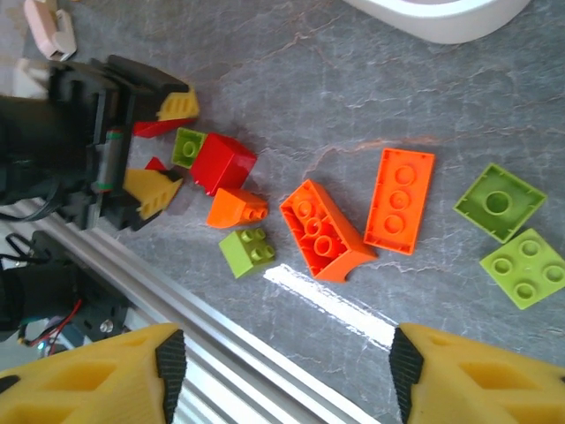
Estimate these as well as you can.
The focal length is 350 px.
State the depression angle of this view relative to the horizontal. about 60 deg
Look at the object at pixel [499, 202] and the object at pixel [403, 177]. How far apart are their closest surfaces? about 1.9 cm
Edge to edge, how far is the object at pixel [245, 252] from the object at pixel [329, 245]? about 2.7 cm
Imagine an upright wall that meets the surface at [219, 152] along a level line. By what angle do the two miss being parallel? about 89 deg
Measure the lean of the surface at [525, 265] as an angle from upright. about 87 deg
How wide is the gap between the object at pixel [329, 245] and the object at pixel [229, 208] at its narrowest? about 1.8 cm
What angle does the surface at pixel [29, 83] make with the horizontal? about 47 deg
